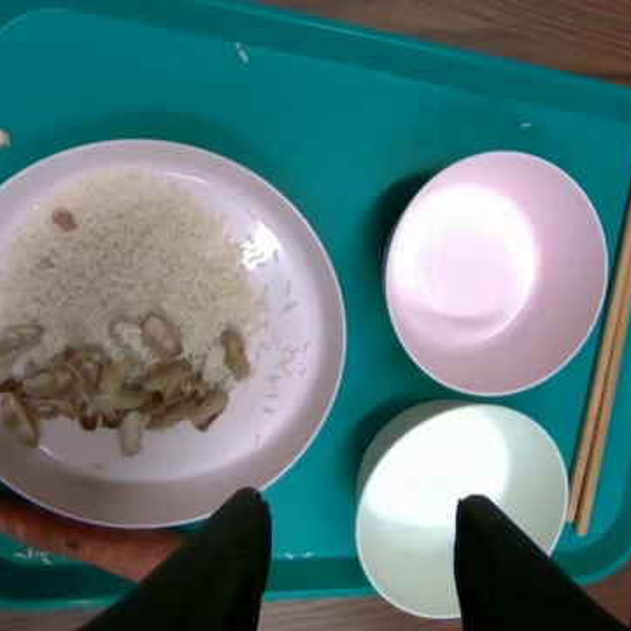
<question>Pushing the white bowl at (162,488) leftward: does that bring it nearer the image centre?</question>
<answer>no</answer>
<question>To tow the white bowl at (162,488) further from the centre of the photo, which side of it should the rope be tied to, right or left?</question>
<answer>left</answer>
